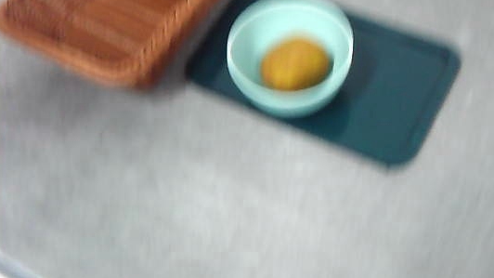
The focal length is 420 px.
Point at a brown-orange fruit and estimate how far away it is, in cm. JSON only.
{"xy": [294, 62], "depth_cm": 39.7}
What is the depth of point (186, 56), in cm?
47.5
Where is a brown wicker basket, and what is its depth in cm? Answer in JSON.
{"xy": [103, 19], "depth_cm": 48.9}
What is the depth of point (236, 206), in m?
0.408
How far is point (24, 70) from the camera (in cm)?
48.3
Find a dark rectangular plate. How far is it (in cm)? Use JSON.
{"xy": [409, 88], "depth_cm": 43.7}
